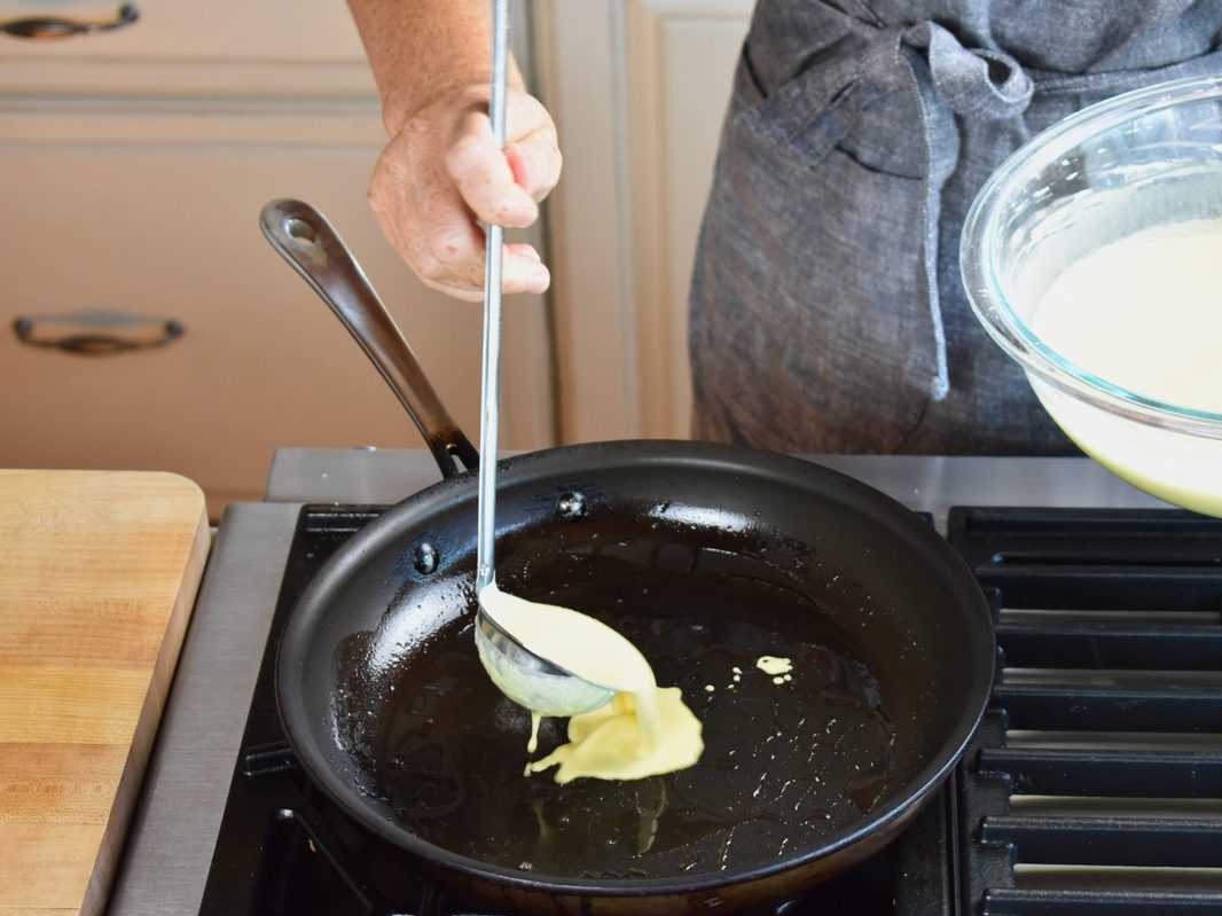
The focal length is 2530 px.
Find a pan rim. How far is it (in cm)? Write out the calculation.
Location: (626, 886)
Edge pixels: (280, 694), (995, 649)
Size in pixels = √((995 - 280)² + (694 - 649)²) = 716 px
True size ≈ 31.0 cm
Distance from the camera = focal length · true size / size in pixels = 2530 · 31.0 / 716 = 109.5 cm
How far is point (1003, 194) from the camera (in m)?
1.236
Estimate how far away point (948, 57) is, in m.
1.364
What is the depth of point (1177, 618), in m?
1.251
